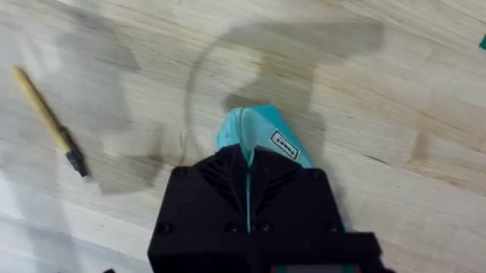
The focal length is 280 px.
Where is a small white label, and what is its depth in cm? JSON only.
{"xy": [277, 137], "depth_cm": 23.3}
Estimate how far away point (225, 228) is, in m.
0.126
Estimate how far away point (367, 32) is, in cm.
28.9
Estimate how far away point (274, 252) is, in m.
0.109
